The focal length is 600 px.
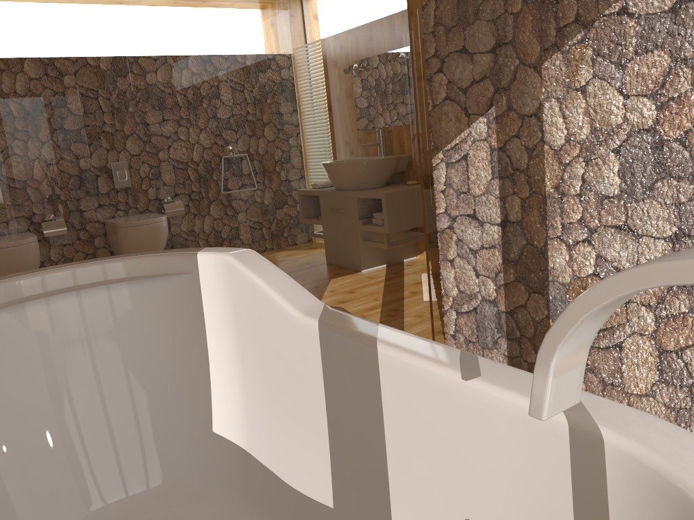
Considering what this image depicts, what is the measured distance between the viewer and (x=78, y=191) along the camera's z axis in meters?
4.48

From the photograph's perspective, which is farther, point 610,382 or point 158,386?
point 610,382

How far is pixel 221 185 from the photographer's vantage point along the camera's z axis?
4.99 m

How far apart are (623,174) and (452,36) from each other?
81cm

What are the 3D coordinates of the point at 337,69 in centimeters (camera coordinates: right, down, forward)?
(-8, -155, 487)

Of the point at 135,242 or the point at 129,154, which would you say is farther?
the point at 129,154

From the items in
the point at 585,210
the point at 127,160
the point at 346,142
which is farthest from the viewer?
the point at 346,142

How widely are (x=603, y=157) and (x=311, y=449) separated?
3.86 ft

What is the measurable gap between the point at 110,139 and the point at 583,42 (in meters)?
3.77

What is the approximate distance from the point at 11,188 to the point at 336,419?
3.91 metres

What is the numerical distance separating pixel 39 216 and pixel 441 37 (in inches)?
134

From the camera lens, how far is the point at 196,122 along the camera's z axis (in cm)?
492

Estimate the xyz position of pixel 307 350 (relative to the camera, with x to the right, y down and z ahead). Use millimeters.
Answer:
(-84, 192, 1275)

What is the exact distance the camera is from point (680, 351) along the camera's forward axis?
5.49ft

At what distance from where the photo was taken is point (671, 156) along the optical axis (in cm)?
159

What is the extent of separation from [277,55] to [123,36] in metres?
1.31

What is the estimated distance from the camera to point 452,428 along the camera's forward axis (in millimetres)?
923

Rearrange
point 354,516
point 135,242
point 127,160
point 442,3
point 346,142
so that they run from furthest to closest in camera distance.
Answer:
point 346,142 → point 127,160 → point 135,242 → point 442,3 → point 354,516

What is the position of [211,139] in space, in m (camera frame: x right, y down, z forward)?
(-1.13, -1.01, 5.01)

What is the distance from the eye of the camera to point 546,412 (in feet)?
1.02

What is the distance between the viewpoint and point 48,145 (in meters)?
4.33

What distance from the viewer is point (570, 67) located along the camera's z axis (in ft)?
5.83

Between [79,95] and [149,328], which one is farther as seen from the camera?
[79,95]
